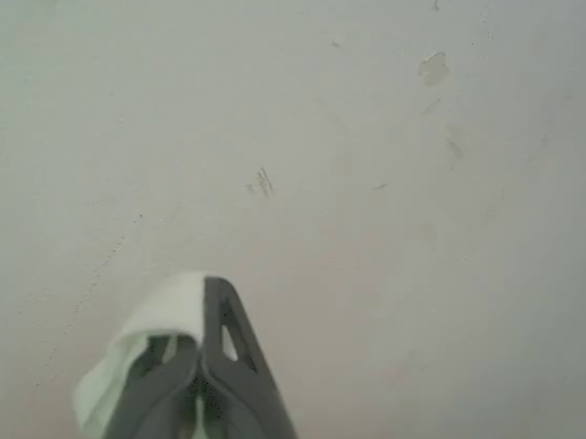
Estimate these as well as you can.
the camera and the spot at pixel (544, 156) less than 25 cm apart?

no

